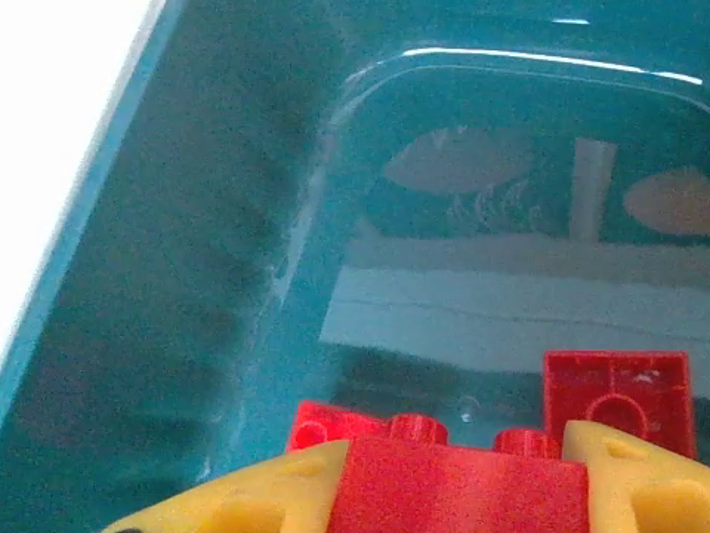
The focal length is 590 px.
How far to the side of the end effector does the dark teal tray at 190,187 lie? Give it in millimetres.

Left: 65 mm.

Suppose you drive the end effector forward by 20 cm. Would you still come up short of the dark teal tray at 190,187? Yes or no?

No.

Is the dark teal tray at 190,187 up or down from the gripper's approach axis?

Up.

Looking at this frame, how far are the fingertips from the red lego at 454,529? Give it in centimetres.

2.9 cm.

